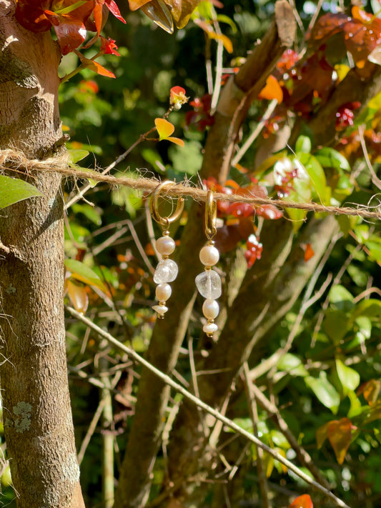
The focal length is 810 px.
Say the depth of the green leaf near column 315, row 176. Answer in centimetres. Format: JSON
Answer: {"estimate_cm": 32.7}
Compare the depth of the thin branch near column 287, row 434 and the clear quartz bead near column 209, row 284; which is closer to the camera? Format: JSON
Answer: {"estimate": "clear quartz bead"}
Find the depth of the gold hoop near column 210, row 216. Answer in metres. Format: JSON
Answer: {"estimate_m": 0.239}
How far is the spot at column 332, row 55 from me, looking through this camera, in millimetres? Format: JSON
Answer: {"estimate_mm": 378}
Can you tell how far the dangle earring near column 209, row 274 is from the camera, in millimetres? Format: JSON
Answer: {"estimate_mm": 255}
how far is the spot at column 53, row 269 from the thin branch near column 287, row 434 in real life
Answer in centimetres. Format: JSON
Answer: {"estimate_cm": 20.7}
